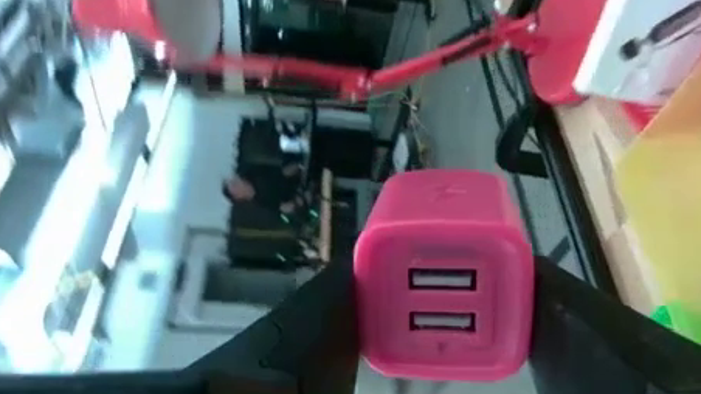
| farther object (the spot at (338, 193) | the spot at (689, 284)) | The spot at (338, 193). |
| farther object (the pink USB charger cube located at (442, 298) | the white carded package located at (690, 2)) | The white carded package. |
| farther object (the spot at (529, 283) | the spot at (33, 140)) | The spot at (33, 140). |
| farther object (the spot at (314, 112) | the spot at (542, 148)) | The spot at (314, 112). |
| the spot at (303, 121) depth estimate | 4634 mm. |
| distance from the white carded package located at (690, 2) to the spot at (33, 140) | 4316 mm. |
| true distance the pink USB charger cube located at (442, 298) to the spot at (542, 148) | 520 mm. |
